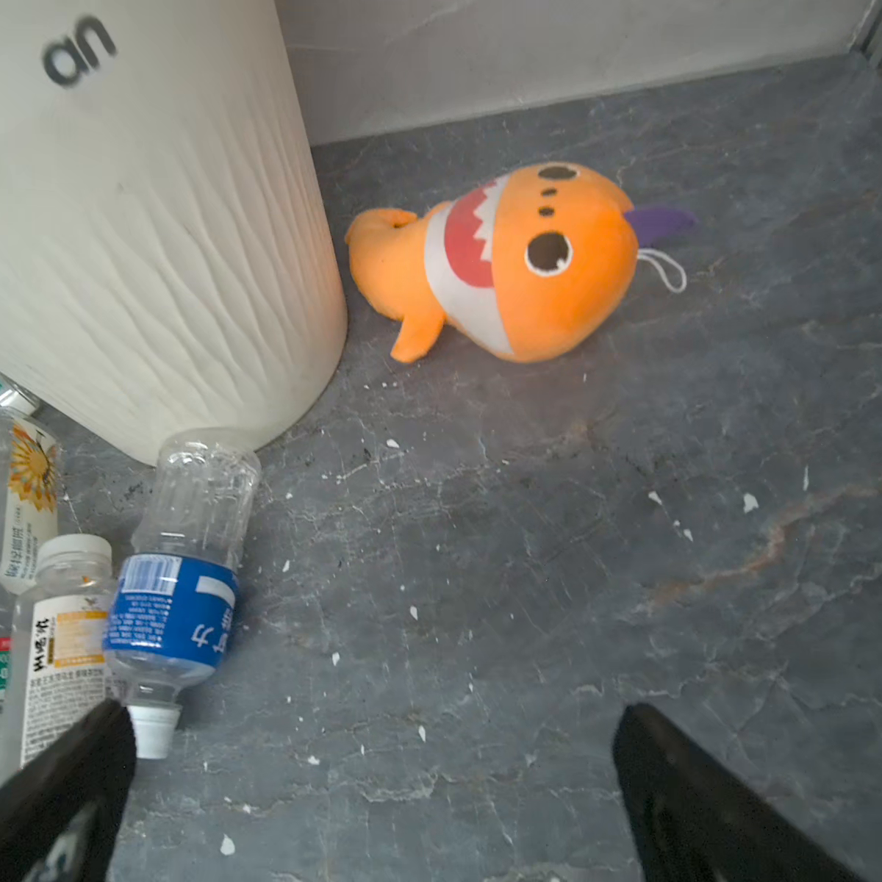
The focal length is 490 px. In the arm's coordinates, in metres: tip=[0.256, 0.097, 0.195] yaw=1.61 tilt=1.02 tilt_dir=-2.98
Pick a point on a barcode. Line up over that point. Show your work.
Barcode: at (151, 571)
Spot straight below the gripper: (445, 744)
Offset right in the picture ~ -0.141 m
Offset up in the picture ~ 0.074 m
Picture right, in the arm's axes = (cos(yaw), sin(yaw)) = (cos(1.61), sin(1.61)) = (-0.039, 0.999)
Picture up, in the arm's axes = (-sin(yaw), cos(yaw)) = (-0.999, -0.039)
Move = offset right * picture right + offset up * picture up = -0.141 * (-0.039, 0.999) + 0.074 * (-0.999, -0.039) = (-0.068, -0.144) m
Target = tip + move = (0.256, 0.097) + (-0.068, -0.144) = (0.188, -0.047) m
Length of the move = sqrt((-0.068)**2 + (-0.144)**2) = 0.159 m
Lined up before moving (within 0.02 m)? 0.159 >= 0.02, so no
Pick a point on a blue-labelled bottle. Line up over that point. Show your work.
Blue-labelled bottle: at (170, 617)
Spot straight below the gripper: (445, 744)
Offset right in the picture ~ -0.129 m
Offset up in the picture ~ 0.053 m
Picture right, in the arm's axes = (cos(yaw), sin(yaw)) = (cos(1.61), sin(1.61)) = (-0.039, 0.999)
Picture up, in the arm's axes = (-sin(yaw), cos(yaw)) = (-0.999, -0.039)
Move = offset right * picture right + offset up * picture up = -0.129 * (-0.039, 0.999) + 0.053 * (-0.999, -0.039) = (-0.048, -0.131) m
Target = tip + move = (0.256, 0.097) + (-0.048, -0.131) = (0.208, -0.034) m
Length of the move = sqrt((-0.048)**2 + (-0.131)**2) = 0.140 m
Lined up before moving (within 0.02 m)? 0.140 >= 0.02, so no
